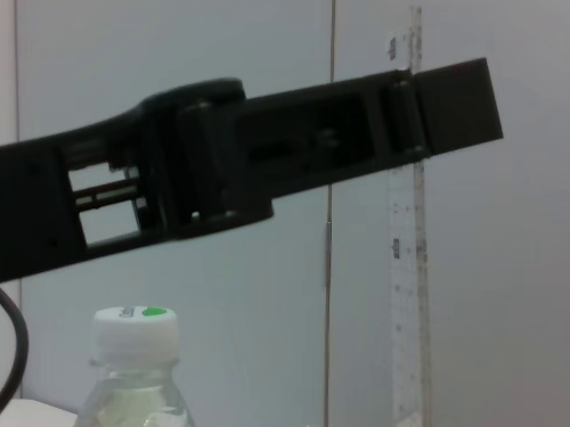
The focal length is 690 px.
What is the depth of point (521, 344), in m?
0.431
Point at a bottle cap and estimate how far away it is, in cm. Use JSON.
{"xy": [133, 336], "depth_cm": 25.0}
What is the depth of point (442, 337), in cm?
46.5
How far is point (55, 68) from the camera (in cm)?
71.7
